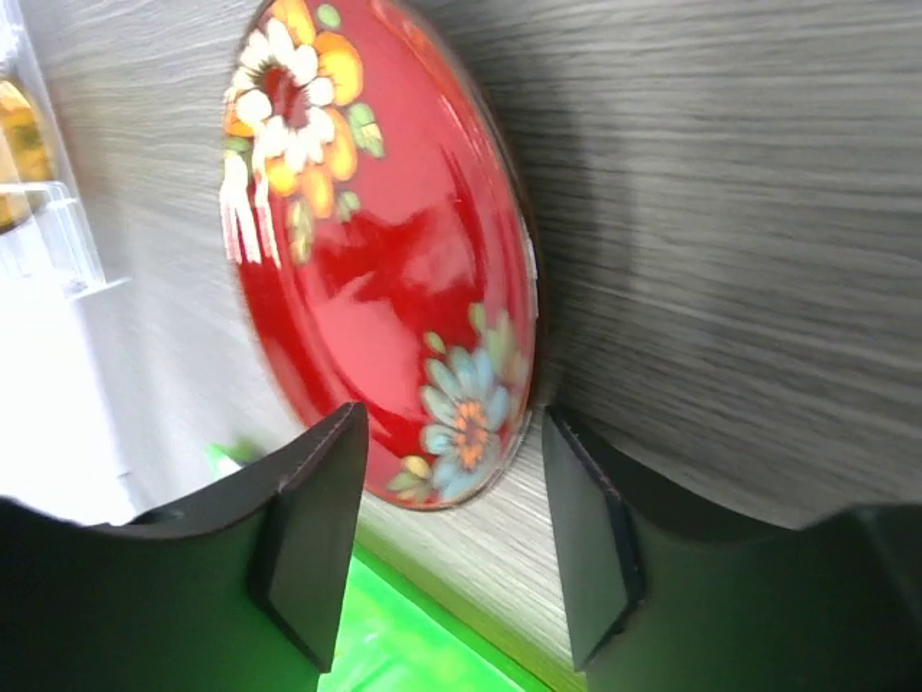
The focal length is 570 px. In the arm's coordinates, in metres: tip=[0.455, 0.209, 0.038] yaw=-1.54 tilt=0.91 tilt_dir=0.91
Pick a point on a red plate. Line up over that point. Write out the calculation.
Red plate: at (376, 234)
Going straight down, the gripper lands at: (476, 402)
Gap right in the picture ≈ -0.043 m
Gap up in the picture ≈ 0.041 m
Picture right, in the arm's axes = (cos(yaw), sin(yaw)) = (cos(-1.54), sin(-1.54)) = (0.031, -1.000)
Picture up, in the arm's axes = (-sin(yaw), cos(yaw)) = (1.000, 0.031)
Move = gap right * picture right + gap up * picture up = -0.043 * (0.031, -1.000) + 0.041 * (1.000, 0.031) = (0.040, 0.044) m
Goal = tip + move = (0.455, 0.209) + (0.040, 0.044) = (0.495, 0.253) m
Distance to move = sqrt(0.040^2 + 0.044^2) = 0.059 m
Lined up before moving (within 0.02 m)? 0.059 >= 0.02, so no
